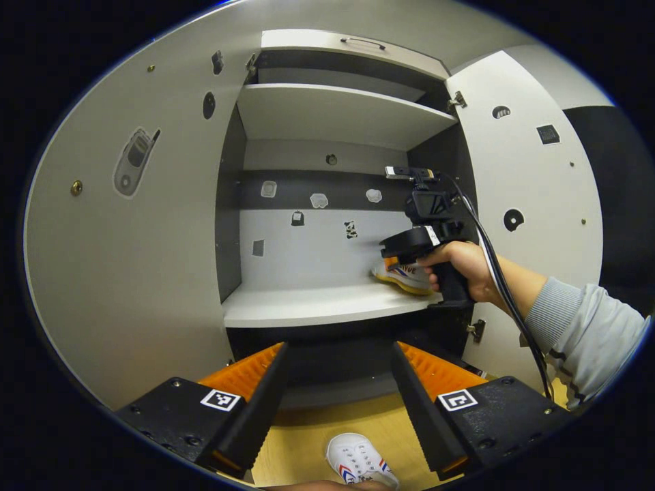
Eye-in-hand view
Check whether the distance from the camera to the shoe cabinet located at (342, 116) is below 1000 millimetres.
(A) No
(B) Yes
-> B
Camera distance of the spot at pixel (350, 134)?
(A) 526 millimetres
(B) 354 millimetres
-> A
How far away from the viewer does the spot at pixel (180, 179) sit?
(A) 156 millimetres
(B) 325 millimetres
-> A
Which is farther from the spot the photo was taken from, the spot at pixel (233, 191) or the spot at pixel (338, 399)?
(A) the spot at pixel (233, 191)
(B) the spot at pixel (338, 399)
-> A
